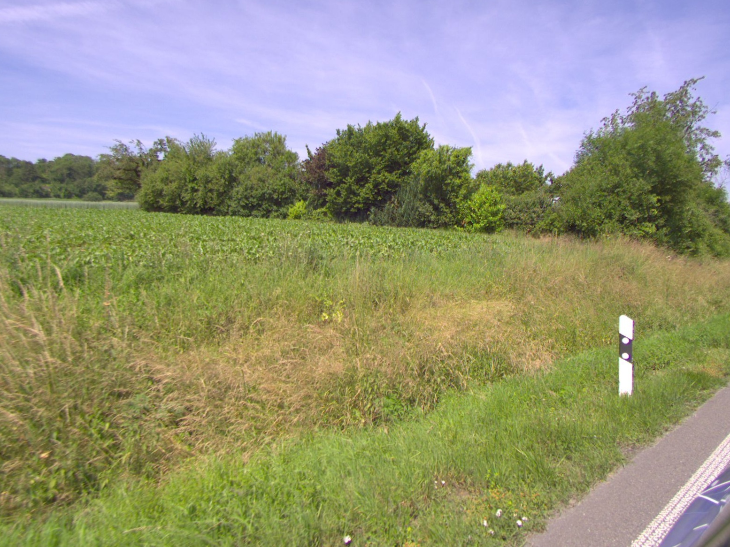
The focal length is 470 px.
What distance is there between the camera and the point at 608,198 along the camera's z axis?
79.1 ft

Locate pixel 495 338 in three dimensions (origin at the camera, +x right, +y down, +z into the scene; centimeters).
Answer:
(204, 99, 748)

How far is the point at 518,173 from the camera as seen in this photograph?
40.8m

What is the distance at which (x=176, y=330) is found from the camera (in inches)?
196

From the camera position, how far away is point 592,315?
10293mm

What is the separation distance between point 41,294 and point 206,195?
3376 centimetres

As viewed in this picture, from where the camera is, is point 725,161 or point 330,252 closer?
point 330,252

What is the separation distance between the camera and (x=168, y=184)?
38.3 meters

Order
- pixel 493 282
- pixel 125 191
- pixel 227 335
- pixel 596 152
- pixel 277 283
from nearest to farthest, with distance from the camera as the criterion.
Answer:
1. pixel 227 335
2. pixel 277 283
3. pixel 493 282
4. pixel 596 152
5. pixel 125 191

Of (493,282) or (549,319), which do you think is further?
(493,282)

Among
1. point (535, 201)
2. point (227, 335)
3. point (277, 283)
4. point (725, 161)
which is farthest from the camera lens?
point (725, 161)

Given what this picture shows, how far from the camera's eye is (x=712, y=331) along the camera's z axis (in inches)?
403

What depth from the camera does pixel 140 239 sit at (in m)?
11.2

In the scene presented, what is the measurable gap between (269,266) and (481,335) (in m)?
3.51

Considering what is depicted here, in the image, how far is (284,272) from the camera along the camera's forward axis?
783cm

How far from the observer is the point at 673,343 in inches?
364

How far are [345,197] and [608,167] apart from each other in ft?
50.1

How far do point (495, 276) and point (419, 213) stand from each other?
55.9 feet

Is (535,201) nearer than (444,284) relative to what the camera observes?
No

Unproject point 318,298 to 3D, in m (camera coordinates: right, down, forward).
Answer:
(-0.75, 0.38, 7.41)

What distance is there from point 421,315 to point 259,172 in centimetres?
2907

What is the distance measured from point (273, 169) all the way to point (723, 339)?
3084cm

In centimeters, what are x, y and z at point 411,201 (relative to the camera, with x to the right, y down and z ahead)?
(280, -425, 2881)
